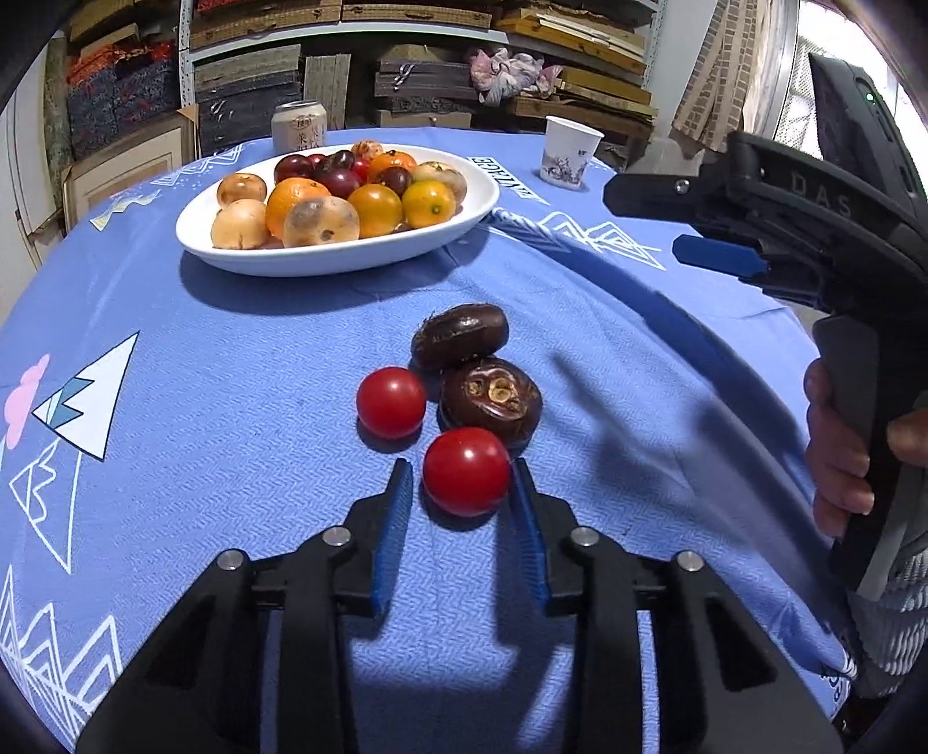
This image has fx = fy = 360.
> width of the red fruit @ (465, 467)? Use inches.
1.1 in wide.
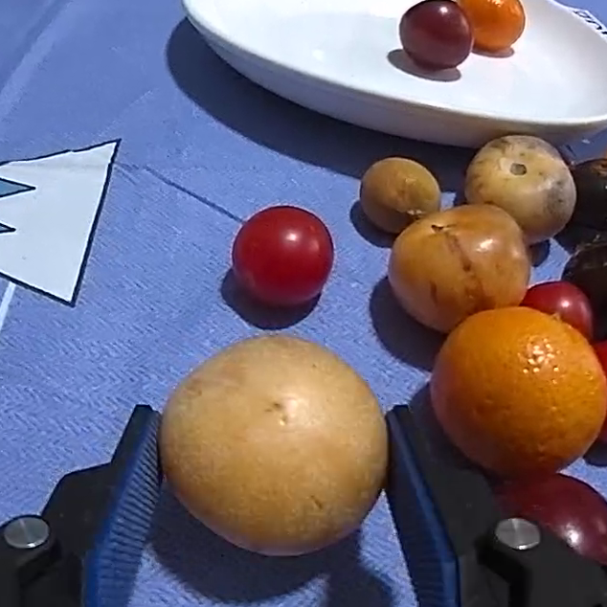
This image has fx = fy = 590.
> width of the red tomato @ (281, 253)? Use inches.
1.2 in wide.
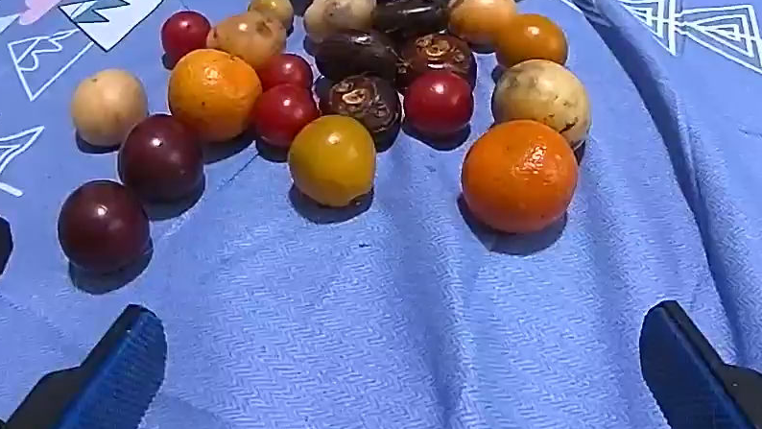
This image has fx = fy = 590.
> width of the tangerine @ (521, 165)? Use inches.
1.8 in wide.
